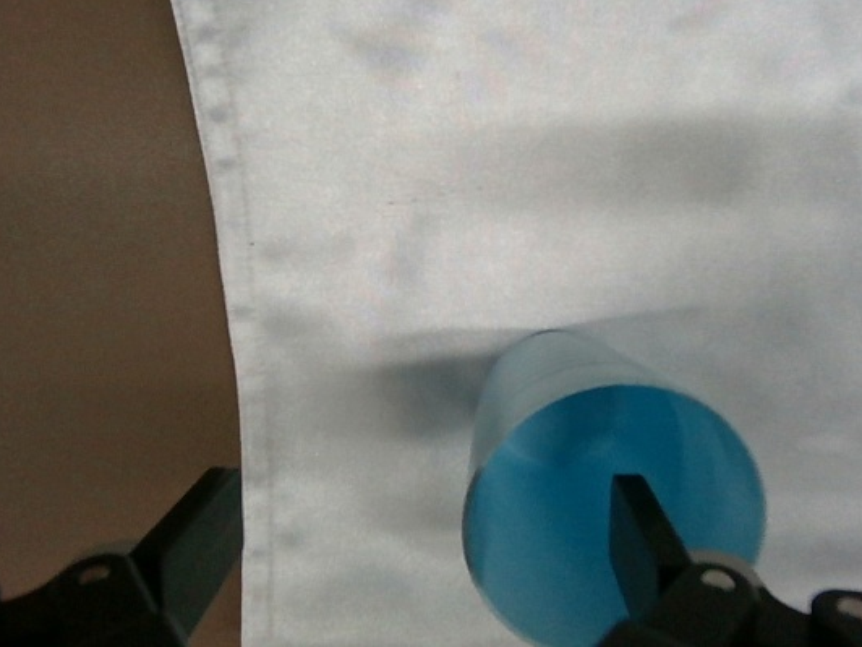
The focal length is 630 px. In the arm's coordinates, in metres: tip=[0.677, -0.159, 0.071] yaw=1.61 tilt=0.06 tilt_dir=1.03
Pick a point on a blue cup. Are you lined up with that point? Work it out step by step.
Blue cup: at (571, 415)
Spot straight below the gripper: (429, 412)
Offset right in the picture ≈ 0.052 m
Offset up in the picture ≈ -0.002 m
Picture right, in the arm's axes = (cos(yaw), sin(yaw)) = (cos(1.61), sin(1.61)) = (-0.039, 0.999)
Picture up, in the arm's axes = (-sin(yaw), cos(yaw)) = (-0.999, -0.039)
Move = offset right · picture right + offset up · picture up = 0.052 · (-0.039, 0.999) + (-0.002) · (-0.999, -0.039) = (0.000, 0.052) m
New position = tip + move = (0.677, -0.159) + (0.000, 0.052) = (0.677, -0.107) m
Length of the move = √(0.000² + 0.052²) = 0.052 m
Lined up (within 0.02 m)? 0.052 ≥ 0.02, so no
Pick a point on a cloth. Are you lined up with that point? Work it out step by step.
Cloth: at (658, 112)
Spot straight below the gripper: (429, 412)
Offset right in the picture ≈ 0.083 m
Offset up in the picture ≈ 0.107 m
Picture right, in the arm's axes = (cos(yaw), sin(yaw)) = (cos(1.61), sin(1.61)) = (-0.039, 0.999)
Picture up, in the arm's axes = (-sin(yaw), cos(yaw)) = (-0.999, -0.039)
Move = offset right · picture right + offset up · picture up = 0.083 · (-0.039, 0.999) + 0.107 · (-0.999, -0.039) = (-0.110, 0.079) m
New position = tip + move = (0.677, -0.159) + (-0.110, 0.079) = (0.567, -0.080) m
Length of the move = √((-0.110)² + 0.079²) = 0.135 m
Lined up (within 0.02 m)? 0.135 ≥ 0.02, so no
